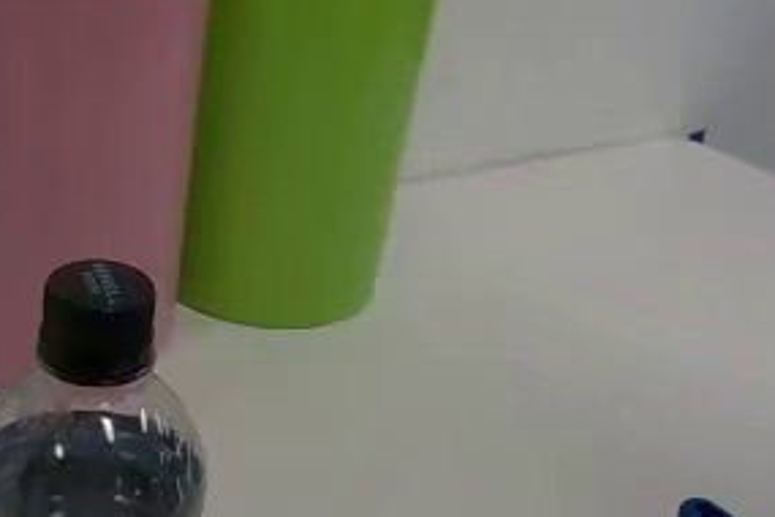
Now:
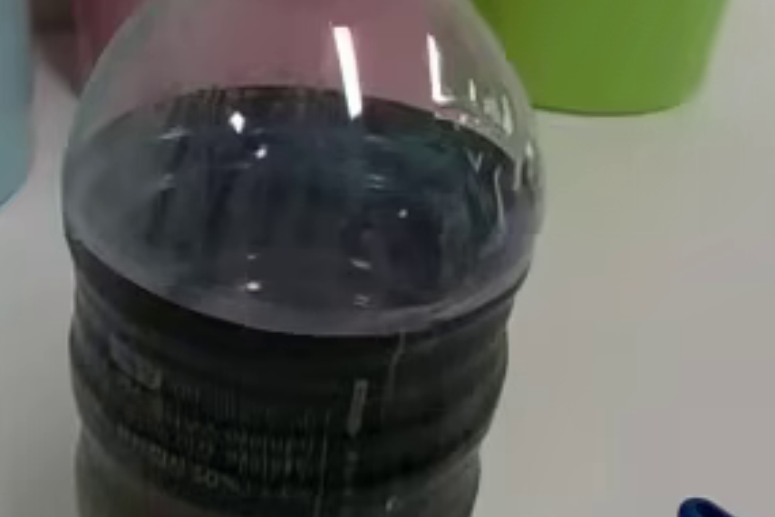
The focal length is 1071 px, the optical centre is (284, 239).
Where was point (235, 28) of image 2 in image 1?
[54, 422]
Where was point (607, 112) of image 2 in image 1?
[305, 325]
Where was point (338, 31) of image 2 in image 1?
[102, 422]
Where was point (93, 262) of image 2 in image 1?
out of view
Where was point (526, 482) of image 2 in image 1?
out of view
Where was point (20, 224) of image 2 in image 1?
out of view
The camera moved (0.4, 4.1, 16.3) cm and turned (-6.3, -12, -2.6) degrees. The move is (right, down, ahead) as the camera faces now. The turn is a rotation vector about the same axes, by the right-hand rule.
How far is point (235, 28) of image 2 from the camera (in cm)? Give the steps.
In image 1: (54, 422)
Lens distortion: small
With the camera's turn undone = (54, 422) rotated by (6.3, 12, 2.6) degrees = (278, 294)
Shift in y = 294 - 28 = 266 px
Pixels from centre = 294 - 239 = 55 px
Depth = (focal length * move down - pixels from centre * move ahead) / shift = (1071 * 4.1 - 55 * 16.3) / 266 = (4391.1 - 896.5) / 266 = 3494.6 / 266 = 13.1 cm
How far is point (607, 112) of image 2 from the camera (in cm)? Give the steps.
In image 1: (305, 325)
Lens distortion: small
With the camera's turn undone = (305, 325) rotated by (6.3, 12, 2.6) degrees = (532, 213)
Shift in y = 213 - 112 = 101 px
Pixels from centre = 213 - 239 = -26 px
Depth = (focal length * move down - pixels from centre * move ahead) / shift = (1071 * 4.1 - (-26) * 16.3) / 101 = (4391.1 - (-423.8)) / 101 = 4814.9 / 101 = 47.7 cm
